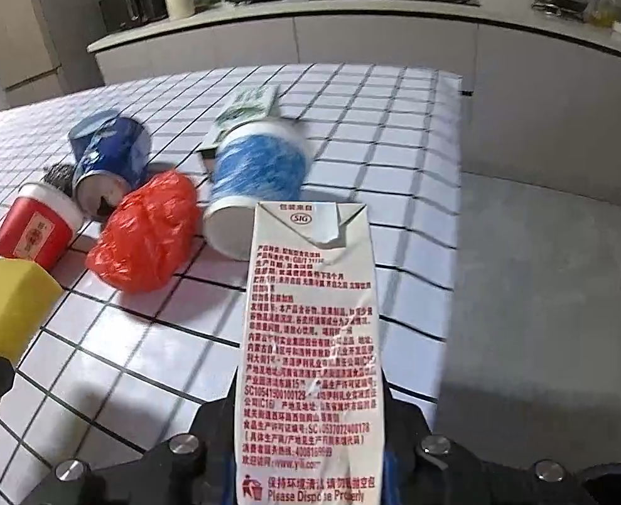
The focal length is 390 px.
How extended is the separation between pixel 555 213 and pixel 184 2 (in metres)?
2.001

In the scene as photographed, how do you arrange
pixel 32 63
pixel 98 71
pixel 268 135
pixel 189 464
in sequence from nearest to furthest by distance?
pixel 189 464 → pixel 268 135 → pixel 32 63 → pixel 98 71

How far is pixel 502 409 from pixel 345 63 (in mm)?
1436

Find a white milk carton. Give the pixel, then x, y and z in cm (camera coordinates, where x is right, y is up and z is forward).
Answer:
(310, 391), at (0.0, -3.3, 8.8)

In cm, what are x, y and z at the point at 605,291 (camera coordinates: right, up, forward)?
(112.3, -13.1, 115.1)

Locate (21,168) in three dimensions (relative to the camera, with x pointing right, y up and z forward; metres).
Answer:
(-0.442, 0.137, 0.461)

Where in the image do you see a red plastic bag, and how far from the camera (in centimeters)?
(148, 232), 22.3 centimeters

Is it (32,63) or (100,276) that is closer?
(100,276)

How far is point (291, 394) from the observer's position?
0.087m

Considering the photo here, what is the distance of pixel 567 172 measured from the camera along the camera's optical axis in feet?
4.875

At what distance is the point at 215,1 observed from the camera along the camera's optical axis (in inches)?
71.65

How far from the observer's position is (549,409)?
0.904 metres

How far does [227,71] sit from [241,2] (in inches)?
54.93

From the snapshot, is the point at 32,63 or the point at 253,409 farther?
the point at 32,63

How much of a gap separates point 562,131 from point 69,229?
69.40 inches

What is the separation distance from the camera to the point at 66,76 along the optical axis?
1.767 m

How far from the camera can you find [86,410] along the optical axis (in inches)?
7.22

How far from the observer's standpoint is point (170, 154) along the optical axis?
0.383m

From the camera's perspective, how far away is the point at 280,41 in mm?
1523
